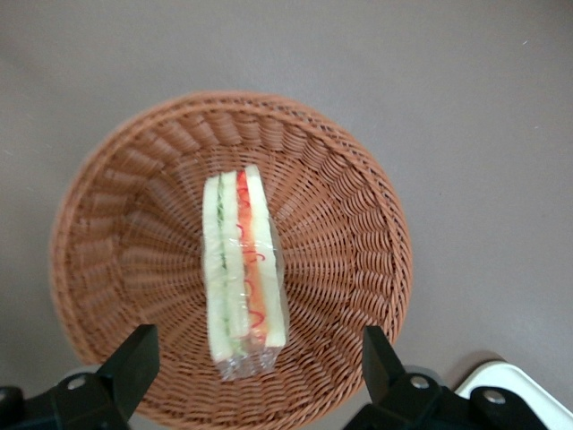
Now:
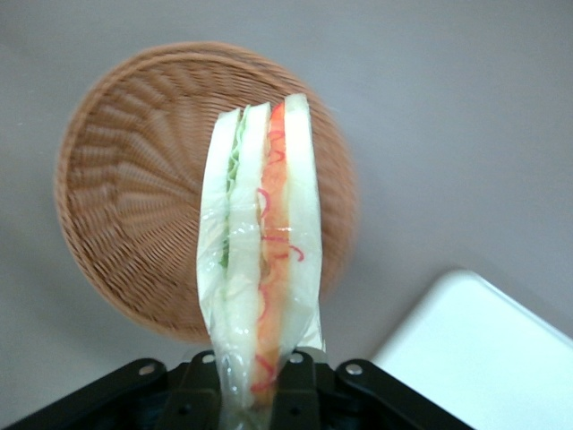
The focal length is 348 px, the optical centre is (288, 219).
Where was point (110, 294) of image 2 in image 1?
hidden
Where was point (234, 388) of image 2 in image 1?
moved
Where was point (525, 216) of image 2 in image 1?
[568, 308]
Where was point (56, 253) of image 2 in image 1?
[32, 312]
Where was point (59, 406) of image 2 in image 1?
on the gripper
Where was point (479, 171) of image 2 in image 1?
[526, 258]
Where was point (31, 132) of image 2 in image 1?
[24, 163]
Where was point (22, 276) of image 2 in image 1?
out of view
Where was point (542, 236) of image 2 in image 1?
out of view
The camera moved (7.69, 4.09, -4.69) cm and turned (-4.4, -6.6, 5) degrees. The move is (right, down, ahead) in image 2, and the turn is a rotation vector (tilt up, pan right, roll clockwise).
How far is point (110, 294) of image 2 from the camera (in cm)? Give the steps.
In image 1: hidden, so can't triangulate
Depth ≈ 35.5 cm
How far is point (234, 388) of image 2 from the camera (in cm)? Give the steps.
In image 1: it moved, so can't triangulate
Depth ≈ 10.9 cm
